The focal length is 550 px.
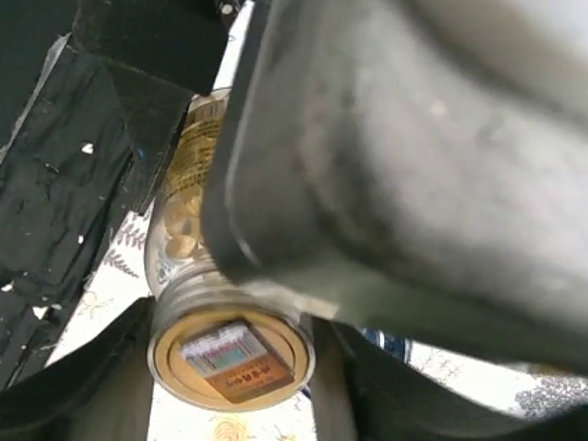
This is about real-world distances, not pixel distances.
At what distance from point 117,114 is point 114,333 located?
0.730 feet

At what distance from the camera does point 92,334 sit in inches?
11.98

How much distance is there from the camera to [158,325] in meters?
0.123

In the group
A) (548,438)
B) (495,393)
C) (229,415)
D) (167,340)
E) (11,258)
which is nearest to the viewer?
(548,438)

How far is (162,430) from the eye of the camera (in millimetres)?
313

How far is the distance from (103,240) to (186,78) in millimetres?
247

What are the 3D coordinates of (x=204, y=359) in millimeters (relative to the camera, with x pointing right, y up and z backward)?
(-21, -33, -126)

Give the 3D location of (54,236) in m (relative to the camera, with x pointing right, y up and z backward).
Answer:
(-0.138, -0.009, -0.302)

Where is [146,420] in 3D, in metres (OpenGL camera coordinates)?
(-0.034, -0.047, -0.123)

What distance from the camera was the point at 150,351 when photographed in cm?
12.3

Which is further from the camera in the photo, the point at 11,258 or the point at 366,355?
the point at 11,258

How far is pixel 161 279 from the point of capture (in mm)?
139

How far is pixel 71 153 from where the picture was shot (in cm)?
30.2

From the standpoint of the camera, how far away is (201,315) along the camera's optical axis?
119mm

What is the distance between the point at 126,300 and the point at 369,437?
0.250m

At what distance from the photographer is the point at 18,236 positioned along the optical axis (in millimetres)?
299

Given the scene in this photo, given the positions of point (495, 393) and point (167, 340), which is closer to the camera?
point (167, 340)

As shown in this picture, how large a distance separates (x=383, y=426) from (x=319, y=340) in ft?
0.180

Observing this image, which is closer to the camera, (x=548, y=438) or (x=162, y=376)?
(x=548, y=438)

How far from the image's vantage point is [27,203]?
0.299 m

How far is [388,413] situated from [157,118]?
8.3 centimetres

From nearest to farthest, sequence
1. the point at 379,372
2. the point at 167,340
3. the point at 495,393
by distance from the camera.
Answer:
the point at 379,372 < the point at 167,340 < the point at 495,393

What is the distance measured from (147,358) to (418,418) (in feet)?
0.242
